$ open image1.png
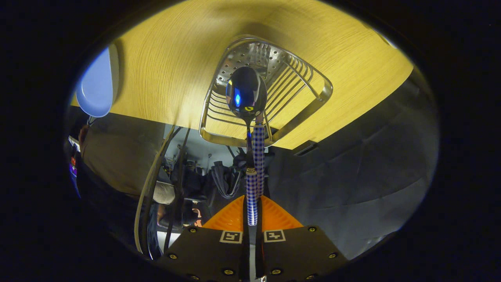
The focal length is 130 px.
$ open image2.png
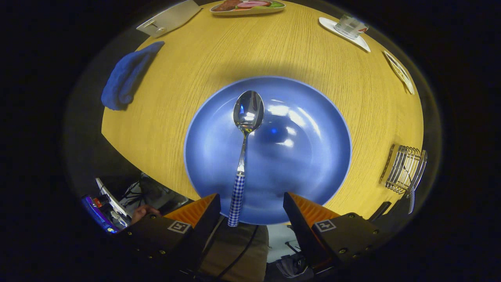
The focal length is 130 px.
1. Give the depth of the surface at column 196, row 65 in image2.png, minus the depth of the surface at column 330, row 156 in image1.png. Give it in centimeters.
-49.2
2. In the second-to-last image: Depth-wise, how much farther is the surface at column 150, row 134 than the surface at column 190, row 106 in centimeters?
12.5
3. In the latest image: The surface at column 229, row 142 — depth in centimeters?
15.1
